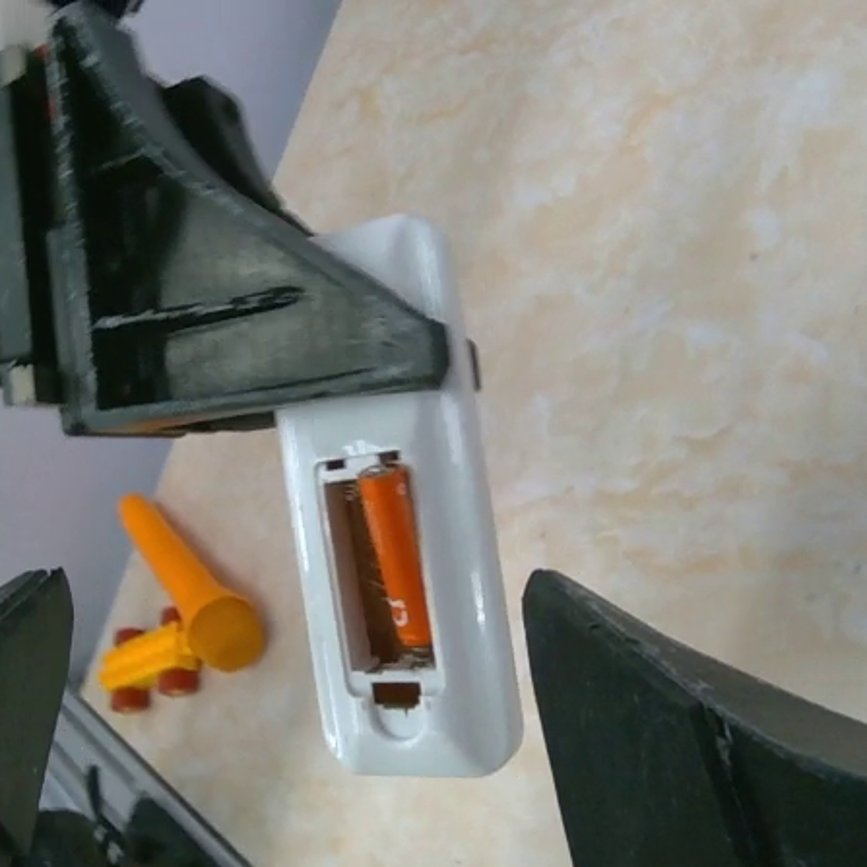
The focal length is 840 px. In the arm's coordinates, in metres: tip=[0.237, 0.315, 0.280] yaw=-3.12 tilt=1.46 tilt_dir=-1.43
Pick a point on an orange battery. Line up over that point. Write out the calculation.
Orange battery: pixel (385, 485)
Going straight down, the gripper lands at: (500, 663)
Offset right in the image ≈ -0.005 m
Offset up in the image ≈ 0.036 m
Image right, in the arm's axes = (cos(yaw), sin(yaw)) = (cos(-3.12), sin(-3.12)) = (-1.000, -0.022)
Image up, in the arm's axes = (-sin(yaw), cos(yaw)) = (0.022, -1.000)
Move = offset right * image right + offset up * image up = -0.005 * (-1.000, -0.022) + 0.036 * (0.022, -1.000) = (0.006, -0.036) m
New position = tip + move = (0.237, 0.315) + (0.006, -0.036) = (0.243, 0.279) m
Length of the move = sqrt(0.006^2 + (-0.036)^2) = 0.036 m
Lined up to begin with (within 0.02 m)? 0.036 >= 0.02, so no
